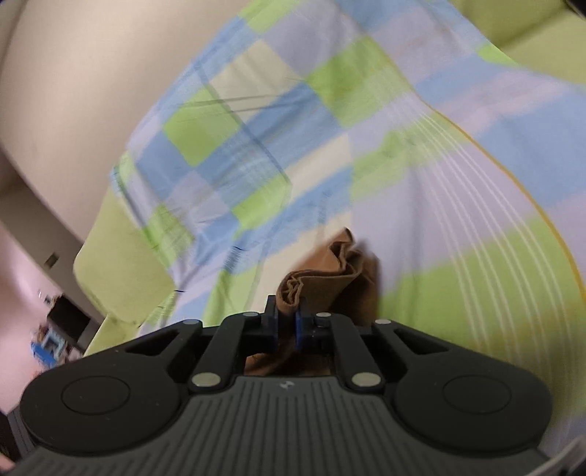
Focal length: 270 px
Which is further off, the spot at column 67, row 225 or the spot at column 234, row 55? Answer: The spot at column 67, row 225.
what's the real distance the spot at column 134, row 151 to the spot at column 279, row 151
No need to be exact. Spell it out. Answer: Forty-four centimetres.
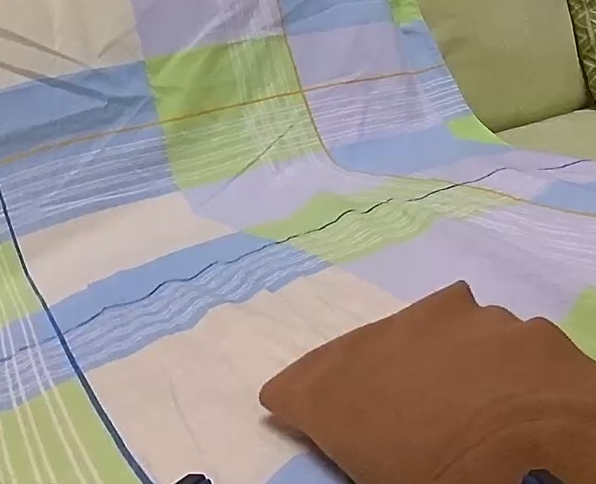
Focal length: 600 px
Which is further off, the spot at column 50, row 457 or the spot at column 439, row 66? Answer: The spot at column 439, row 66.
what's the real distance the spot at column 472, row 0 to the spot at column 50, row 457
No need to be exact. Spell it out. Answer: Eighty-two centimetres.
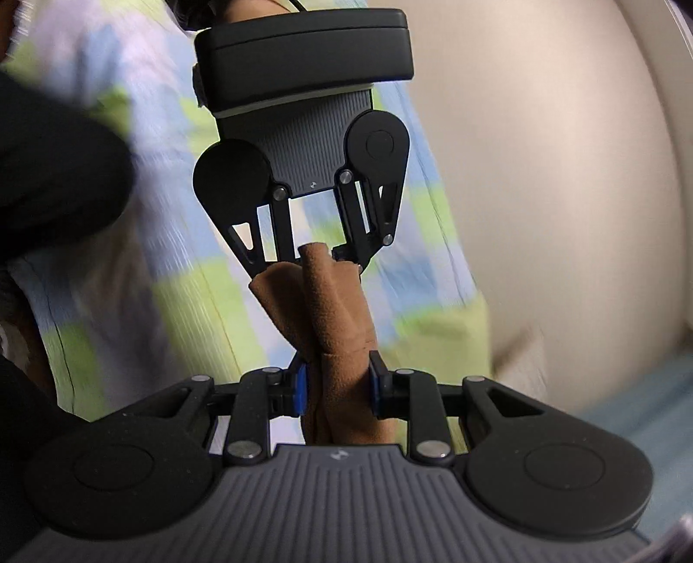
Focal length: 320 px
Which is further off, the spot at column 162, row 369 or the spot at column 548, row 135? Answer: The spot at column 548, row 135.
what's the real distance the spot at column 167, row 270 to the spot at column 442, row 331
No need to be exact. Spell it out. Answer: Seventy-seven centimetres.
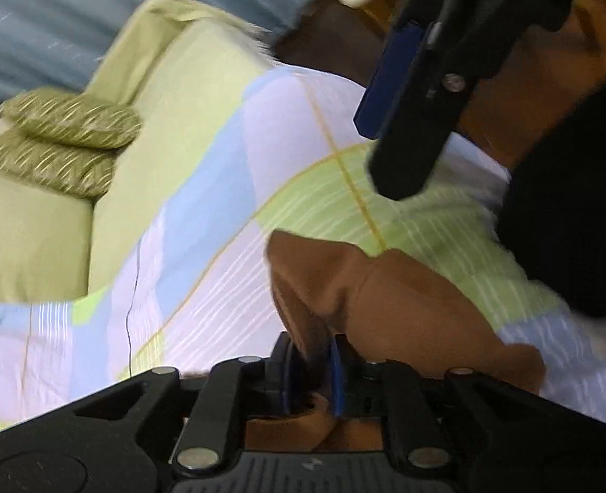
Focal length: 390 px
Which is further off, the spot at column 314, row 45 or the spot at column 294, row 204? Answer: The spot at column 314, row 45.
what's the real distance the spot at column 294, row 204 to the spot at column 314, row 45
No need to be exact. Spell it out. Answer: One hundred twenty-two centimetres.
